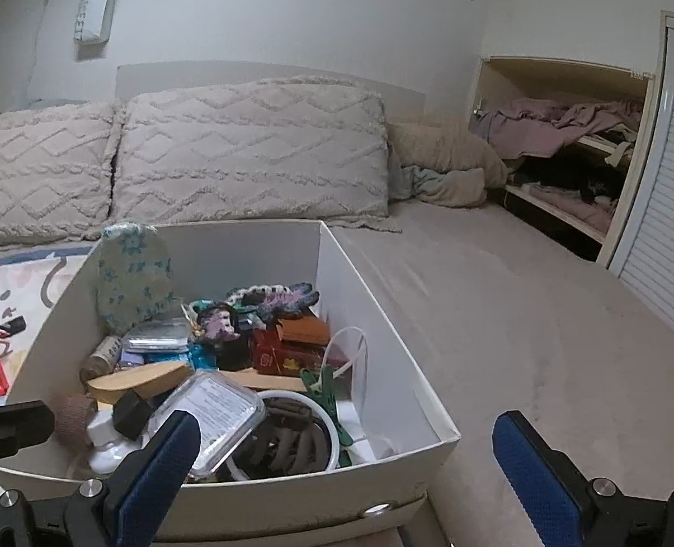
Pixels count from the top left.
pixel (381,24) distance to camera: 107 centimetres
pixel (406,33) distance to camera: 110 centimetres
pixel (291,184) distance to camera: 75 centimetres
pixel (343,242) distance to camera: 70 centimetres
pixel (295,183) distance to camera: 76 centimetres
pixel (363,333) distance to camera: 28 centimetres
